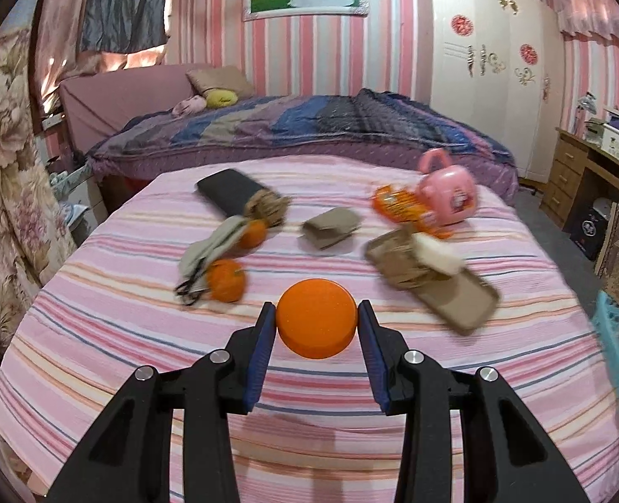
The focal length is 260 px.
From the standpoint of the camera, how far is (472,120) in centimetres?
173.2

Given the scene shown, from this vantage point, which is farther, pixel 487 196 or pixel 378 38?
pixel 378 38

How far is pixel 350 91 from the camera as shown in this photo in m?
2.320

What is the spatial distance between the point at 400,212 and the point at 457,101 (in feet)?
7.101

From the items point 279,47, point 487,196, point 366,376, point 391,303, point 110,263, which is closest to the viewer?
point 366,376

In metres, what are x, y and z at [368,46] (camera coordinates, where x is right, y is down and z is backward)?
(0.589, -2.102, -1.977)

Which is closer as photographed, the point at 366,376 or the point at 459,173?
the point at 366,376

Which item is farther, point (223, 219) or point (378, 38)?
point (378, 38)

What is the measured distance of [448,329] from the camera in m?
0.189

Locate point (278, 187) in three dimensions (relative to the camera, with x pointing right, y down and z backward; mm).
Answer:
(-48, -100, -392)

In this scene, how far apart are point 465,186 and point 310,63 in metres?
2.691

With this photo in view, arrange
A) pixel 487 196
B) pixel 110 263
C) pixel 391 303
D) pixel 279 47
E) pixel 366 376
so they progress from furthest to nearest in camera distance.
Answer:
1. pixel 279 47
2. pixel 487 196
3. pixel 110 263
4. pixel 391 303
5. pixel 366 376

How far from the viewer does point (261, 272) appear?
10.03 inches

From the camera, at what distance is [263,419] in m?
0.137

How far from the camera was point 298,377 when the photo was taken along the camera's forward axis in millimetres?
165

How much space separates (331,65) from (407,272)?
277.4 centimetres

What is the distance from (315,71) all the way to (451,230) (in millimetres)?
2683

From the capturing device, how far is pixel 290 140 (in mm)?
836

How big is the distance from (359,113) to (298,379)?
106.6cm

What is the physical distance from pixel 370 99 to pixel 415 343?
195.9cm

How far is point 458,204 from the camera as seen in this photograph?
28.3 cm

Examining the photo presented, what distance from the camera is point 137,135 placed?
1019 mm

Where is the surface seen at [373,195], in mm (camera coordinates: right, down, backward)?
(91, -79, -354)
